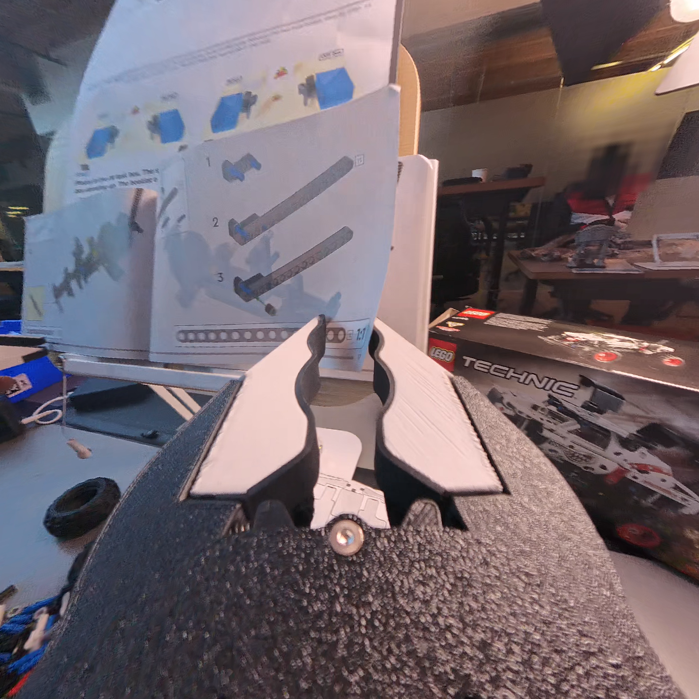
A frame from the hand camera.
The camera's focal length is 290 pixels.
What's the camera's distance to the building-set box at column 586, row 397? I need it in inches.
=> Roughly 8.5 in.
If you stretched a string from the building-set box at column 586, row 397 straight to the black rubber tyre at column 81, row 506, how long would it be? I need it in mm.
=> Roughly 441 mm.
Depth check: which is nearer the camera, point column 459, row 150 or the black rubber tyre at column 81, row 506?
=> The black rubber tyre at column 81, row 506.
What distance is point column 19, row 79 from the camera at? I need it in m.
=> Roughly 3.809 m.
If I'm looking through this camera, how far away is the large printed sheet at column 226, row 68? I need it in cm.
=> Roughly 21.0 cm.
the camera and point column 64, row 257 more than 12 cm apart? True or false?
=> True.
